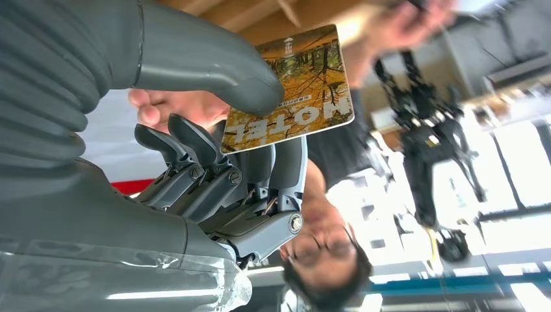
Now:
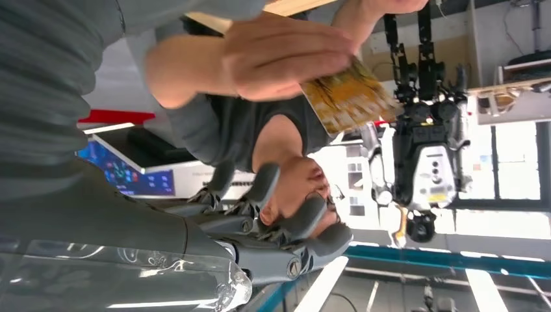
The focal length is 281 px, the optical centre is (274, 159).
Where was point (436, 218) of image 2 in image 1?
[465, 235]
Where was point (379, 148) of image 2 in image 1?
[391, 174]
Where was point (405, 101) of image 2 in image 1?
[405, 124]
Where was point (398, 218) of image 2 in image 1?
[427, 241]
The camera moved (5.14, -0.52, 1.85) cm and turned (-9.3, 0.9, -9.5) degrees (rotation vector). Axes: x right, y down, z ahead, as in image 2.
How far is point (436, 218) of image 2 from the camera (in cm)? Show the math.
In image 1: (465, 235)
Lens distortion: small
With the camera's turn undone = (465, 235) rotated by (9.3, -0.9, 9.5) degrees = (441, 216)
Disparity in x = 441 − 436 = 5 px, too small to triangulate
Estimated depth ≈ 174.9 cm
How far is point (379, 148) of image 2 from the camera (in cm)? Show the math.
In image 1: (391, 174)
Lens distortion: small
With the camera's turn undone = (391, 174) rotated by (9.3, -0.9, 9.5) degrees = (385, 147)
Disparity in x = 385 − 379 = 6 px, too small to triangulate
Estimated depth ≈ 167.8 cm
